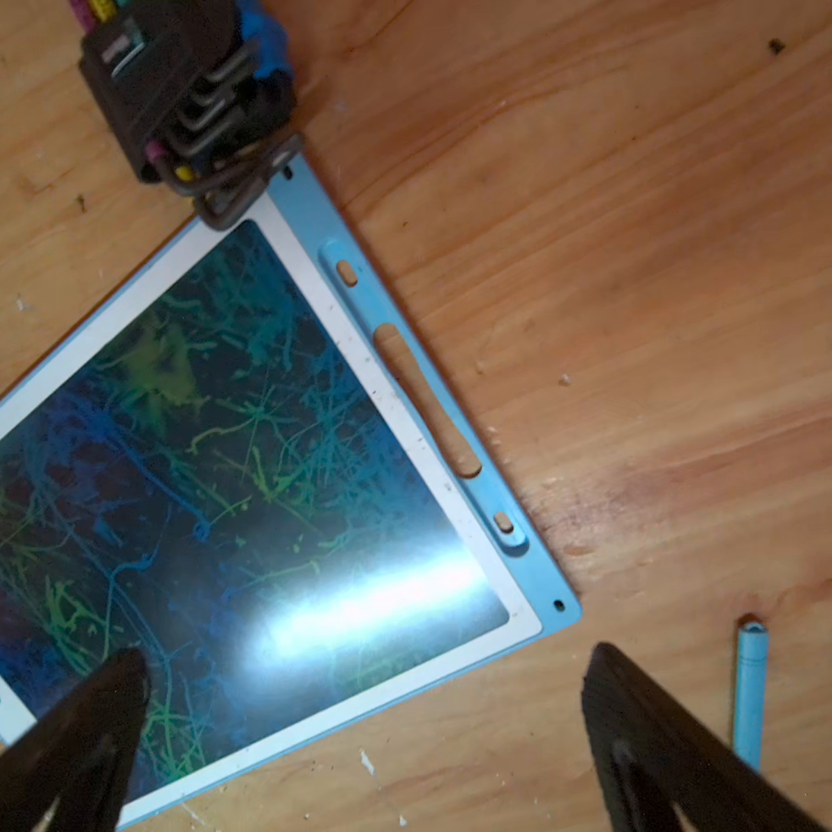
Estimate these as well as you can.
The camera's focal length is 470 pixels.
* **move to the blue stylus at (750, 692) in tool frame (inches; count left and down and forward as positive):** [-5.4, 2.9, 1.8]
